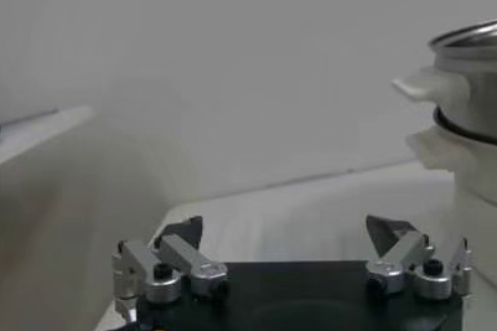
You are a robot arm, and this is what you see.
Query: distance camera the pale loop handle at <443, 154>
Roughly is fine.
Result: 14 in.
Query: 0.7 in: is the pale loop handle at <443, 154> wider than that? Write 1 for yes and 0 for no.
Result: 1
